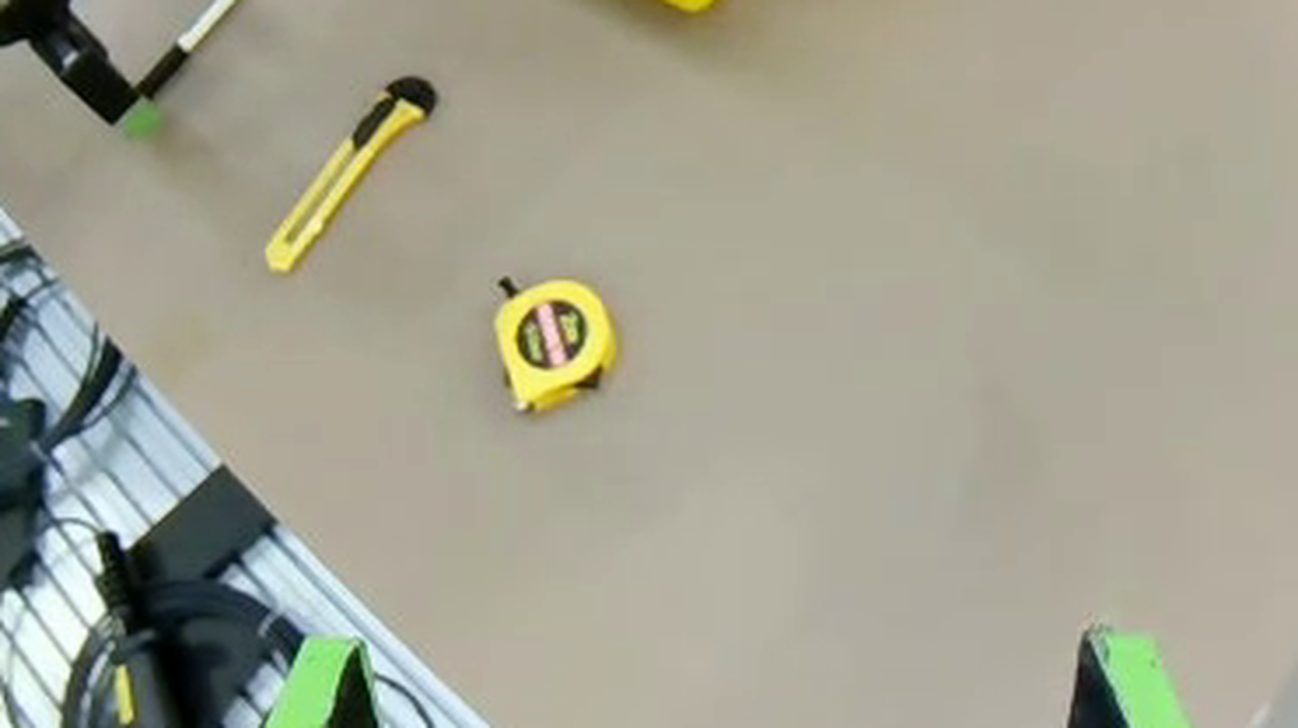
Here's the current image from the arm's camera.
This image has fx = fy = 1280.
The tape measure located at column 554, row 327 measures 6.1 centimetres across.
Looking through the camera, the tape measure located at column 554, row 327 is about 64.8 centimetres away.
